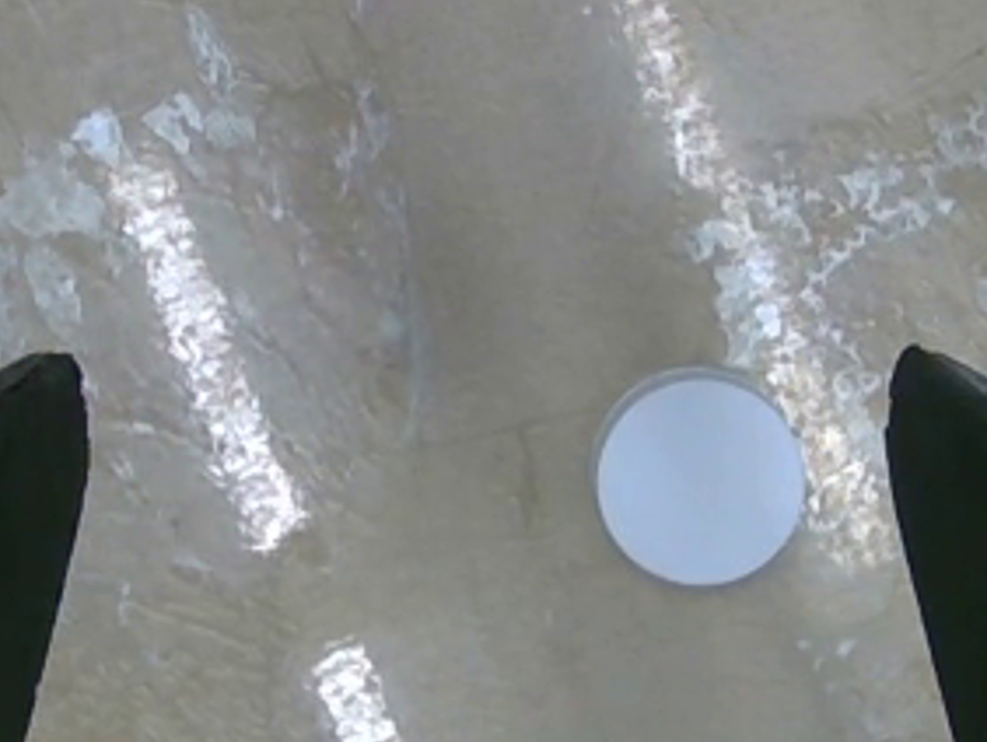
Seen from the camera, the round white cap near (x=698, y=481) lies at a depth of 10 in.
